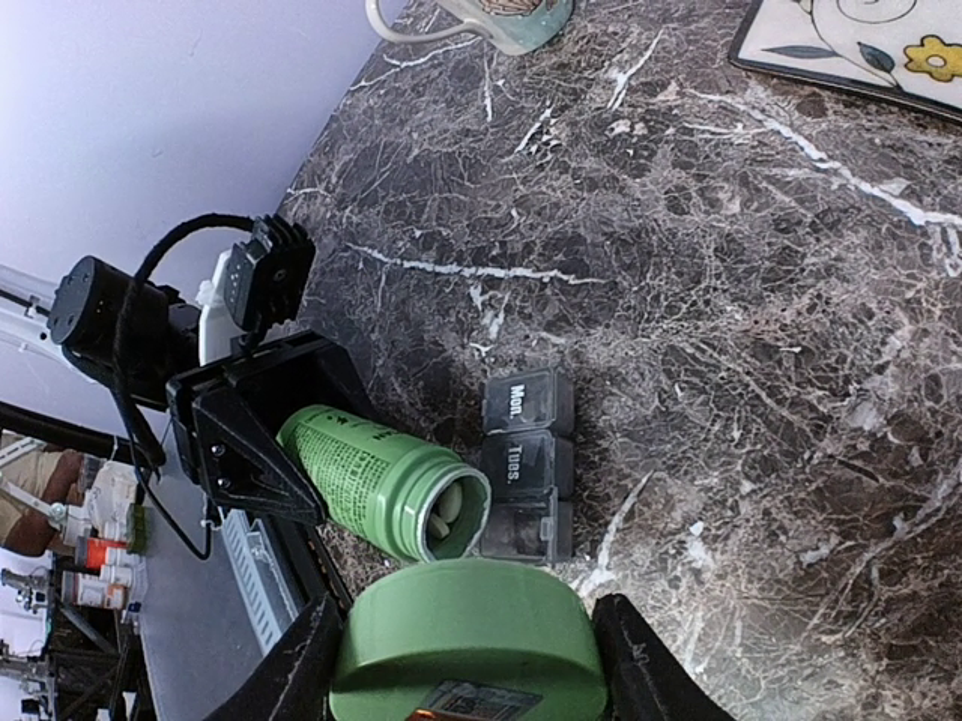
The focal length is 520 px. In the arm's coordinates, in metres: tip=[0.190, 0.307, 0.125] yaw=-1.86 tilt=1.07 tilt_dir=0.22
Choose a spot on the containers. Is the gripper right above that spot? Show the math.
Containers: pixel (525, 458)
Where the gripper would land: (468, 622)
Offset right in the picture ≈ -0.055 m, ignoring height (the point only appears right of the landing spot because of the viewpoint)
Offset up in the picture ≈ 0.061 m
Picture right, in the arm's axes = (cos(yaw), sin(yaw)) = (cos(-1.86), sin(-1.86)) = (-0.285, -0.958)
Picture up, in the arm's axes = (-sin(yaw), cos(yaw)) = (0.958, -0.285)
Move = offset right × picture right + offset up × picture up = -0.055 × (-0.285, -0.958) + 0.061 × (0.958, -0.285) = (0.074, 0.035) m
New position = tip + move = (0.190, 0.307) + (0.074, 0.035) = (0.264, 0.342) m
Distance to move = √(0.074² + 0.035²) = 0.082 m
Lined up (within 0.02 m)? 0.082 ≥ 0.02, so no
